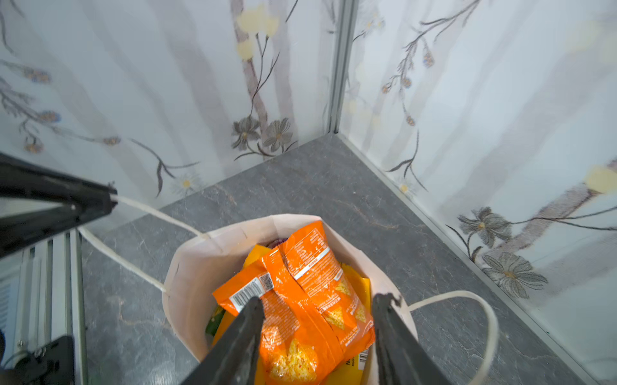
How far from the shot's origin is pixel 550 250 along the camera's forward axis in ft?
1.285

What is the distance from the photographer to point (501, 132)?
384 millimetres

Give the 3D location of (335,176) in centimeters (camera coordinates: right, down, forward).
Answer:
(6.4, -2.8, 63.2)

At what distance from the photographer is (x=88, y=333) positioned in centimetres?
39.1

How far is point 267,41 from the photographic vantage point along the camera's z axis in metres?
0.467

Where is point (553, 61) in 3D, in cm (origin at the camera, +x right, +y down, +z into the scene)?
(33.3, -16.3, 30.0)

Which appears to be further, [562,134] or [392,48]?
[392,48]

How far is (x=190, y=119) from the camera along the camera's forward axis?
18.94 inches

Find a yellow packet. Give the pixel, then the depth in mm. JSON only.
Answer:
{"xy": [356, 279], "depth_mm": 249}

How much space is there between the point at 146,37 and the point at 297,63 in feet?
0.993

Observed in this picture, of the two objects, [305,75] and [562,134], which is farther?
[305,75]

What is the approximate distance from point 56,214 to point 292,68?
0.515 m

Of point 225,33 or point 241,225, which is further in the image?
point 225,33

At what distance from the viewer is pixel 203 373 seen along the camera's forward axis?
0.205 ft

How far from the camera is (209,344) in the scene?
24.8 centimetres

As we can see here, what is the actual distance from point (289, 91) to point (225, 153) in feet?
0.758

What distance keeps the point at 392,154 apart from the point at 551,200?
1.049ft

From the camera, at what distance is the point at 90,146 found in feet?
1.346
